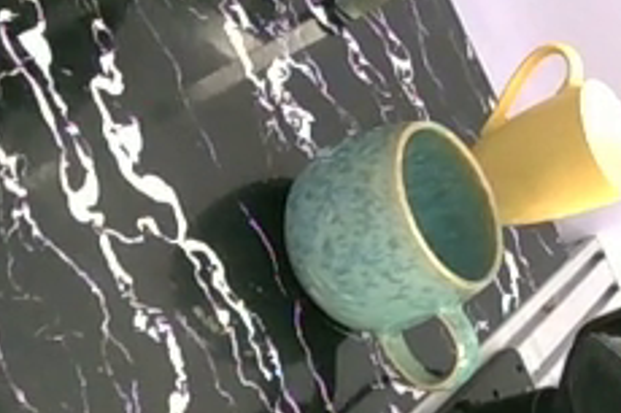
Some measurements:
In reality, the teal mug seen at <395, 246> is 0.105 metres wide.
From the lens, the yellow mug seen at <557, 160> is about 0.681 metres away.
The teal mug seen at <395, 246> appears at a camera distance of 0.514 metres.
